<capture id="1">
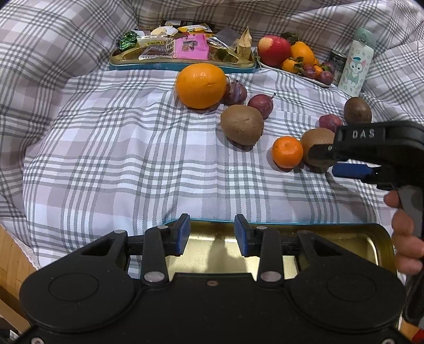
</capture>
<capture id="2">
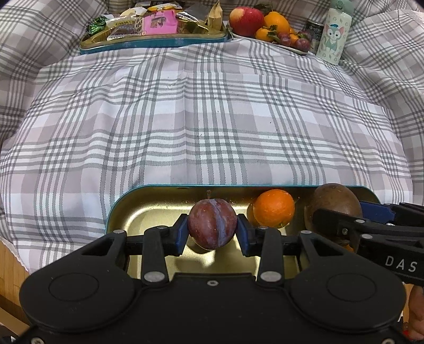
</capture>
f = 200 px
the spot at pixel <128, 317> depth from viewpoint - 4.0 centimeters
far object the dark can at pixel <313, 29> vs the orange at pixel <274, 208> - the dark can
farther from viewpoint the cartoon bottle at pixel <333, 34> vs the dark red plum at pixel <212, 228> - the cartoon bottle
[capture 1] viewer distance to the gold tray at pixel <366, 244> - 20.6 centimeters
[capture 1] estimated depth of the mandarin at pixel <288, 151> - 21.9 centimeters
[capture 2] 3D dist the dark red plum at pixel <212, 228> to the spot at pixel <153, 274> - 7.1 centimeters
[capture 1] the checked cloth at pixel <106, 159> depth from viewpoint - 21.9 centimeters
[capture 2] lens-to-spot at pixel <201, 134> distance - 21.3 centimeters
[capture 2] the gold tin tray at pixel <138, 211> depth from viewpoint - 17.7 centimeters
